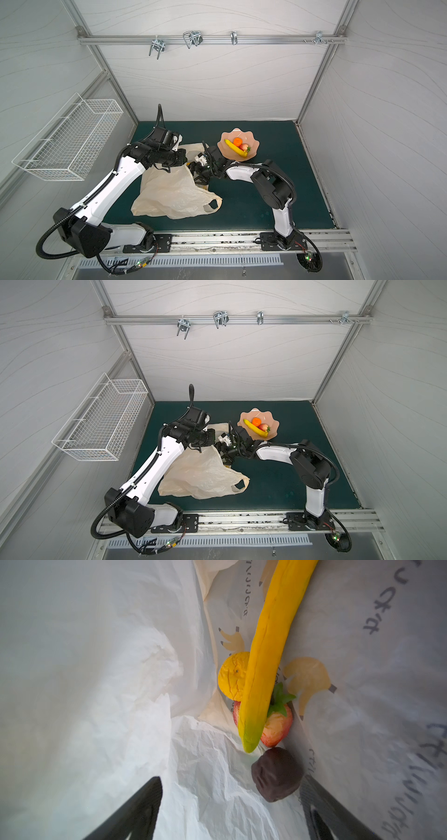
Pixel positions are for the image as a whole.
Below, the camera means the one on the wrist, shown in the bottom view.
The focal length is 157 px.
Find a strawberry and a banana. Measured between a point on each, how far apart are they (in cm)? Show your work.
Strawberry: at (278, 725), depth ≈ 18.0 cm
Banana: at (265, 669), depth ≈ 15.6 cm
Gap across the image ≈ 5.9 cm
Depth gap = 18.0 - 15.6 = 2.4 cm
Distance = √(gap across the image² + depth gap²) = √(5.9² + 2.4²) = 6.4 cm
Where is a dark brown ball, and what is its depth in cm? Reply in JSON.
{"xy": [277, 774], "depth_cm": 18.5}
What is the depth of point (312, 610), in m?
0.14
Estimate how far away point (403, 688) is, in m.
0.09
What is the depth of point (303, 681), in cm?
16.0
